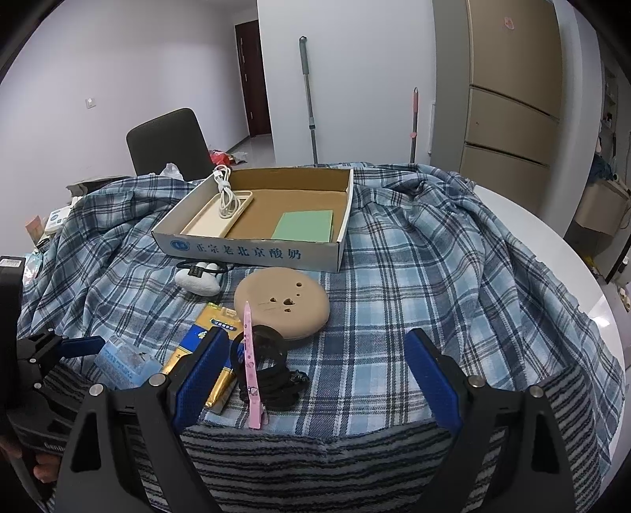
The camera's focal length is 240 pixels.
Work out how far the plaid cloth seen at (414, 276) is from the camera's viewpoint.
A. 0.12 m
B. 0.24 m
B
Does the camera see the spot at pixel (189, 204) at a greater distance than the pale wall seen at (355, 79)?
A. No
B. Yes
A
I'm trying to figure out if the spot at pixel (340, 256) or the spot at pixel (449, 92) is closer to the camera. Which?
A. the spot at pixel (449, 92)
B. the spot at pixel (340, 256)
B
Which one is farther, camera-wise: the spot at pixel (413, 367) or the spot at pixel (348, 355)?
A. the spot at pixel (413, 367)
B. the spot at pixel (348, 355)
B
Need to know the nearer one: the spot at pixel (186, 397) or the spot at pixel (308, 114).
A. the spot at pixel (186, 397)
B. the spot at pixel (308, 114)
A
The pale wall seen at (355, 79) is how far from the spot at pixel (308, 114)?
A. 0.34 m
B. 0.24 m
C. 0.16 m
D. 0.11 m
A
